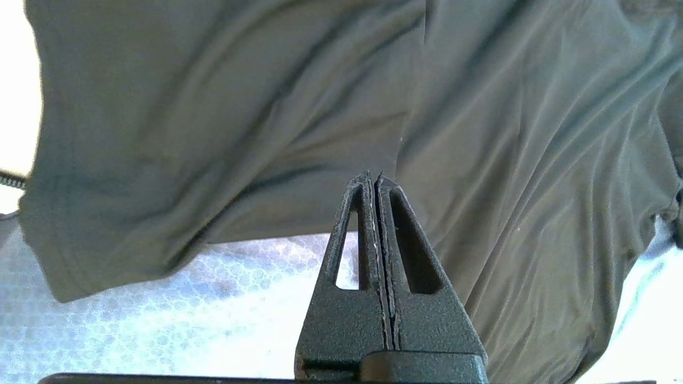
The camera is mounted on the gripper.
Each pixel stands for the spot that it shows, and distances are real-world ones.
<question>Estimate the distance that separates the spot at pixel (342,101) and the spot at pixel (145,45).</question>
<answer>~101mm</answer>
<question>distance from the spot at pixel (117,218) to the spot at pixel (436,126)?</question>
<answer>~195mm</answer>
<question>Which of the spot at pixel (373,145) and the spot at pixel (309,85) is at the front, depth-wise?</question>
<answer>the spot at pixel (309,85)</answer>
<question>Find the distance between the spot at pixel (436,126) and the camera.</question>
<answer>~233mm</answer>
<question>Checking: how far is the spot at pixel (145,45) from my camera right now?</question>
<answer>~164mm</answer>
<question>How far is the spot at pixel (117,218) from me, looking through this camera?</question>
<answer>~174mm</answer>
<question>How far is the spot at pixel (196,142) from me, looking through this camera?</question>
<answer>~177mm</answer>
<question>What's the camera's distance to the spot at pixel (342,101)?</question>
<answer>~198mm</answer>
